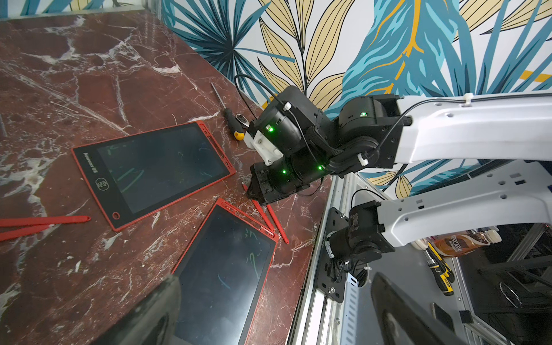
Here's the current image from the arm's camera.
What depth would a depth sensor at the camera report for the point at (50, 208) (inches)? No need to be exact.
10 inches

Less than 5 inches between the lens and the point at (197, 227)? Yes or no?
no

From where this photo was taken, how far away is the point at (361, 236) (inches)? No need to be exact.
14 inches

For this image, is the point at (97, 113) less than 9.4 inches away from the camera? Yes or no?
no

Which one is closer to the lens, the point at (134, 30) or the point at (254, 210), in this image?
the point at (254, 210)

What depth would a depth sensor at the camera report for the point at (425, 219) (inches)? No need to be exact.
12 inches

Please determine how far apart the point at (97, 113) and the point at (254, 210) are. I need it in inches. No need to be exact.
13 inches

